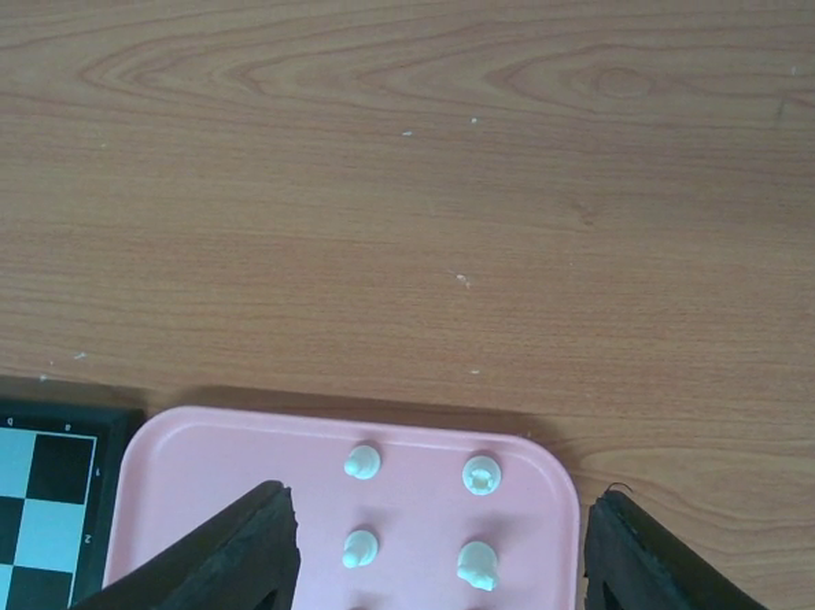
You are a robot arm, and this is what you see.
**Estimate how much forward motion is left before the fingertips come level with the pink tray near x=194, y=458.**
0.141 metres more.

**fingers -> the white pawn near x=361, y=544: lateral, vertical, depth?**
Estimate: 0.040 metres to the left, 0.128 metres down and 0.109 metres forward.

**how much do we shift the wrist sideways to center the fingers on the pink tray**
It comes to 0.127 metres to the left.

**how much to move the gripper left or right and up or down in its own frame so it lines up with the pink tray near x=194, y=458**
The alignment correction needed for the pink tray near x=194, y=458 in the tool frame is 0.127 metres to the left and 0.104 metres down.

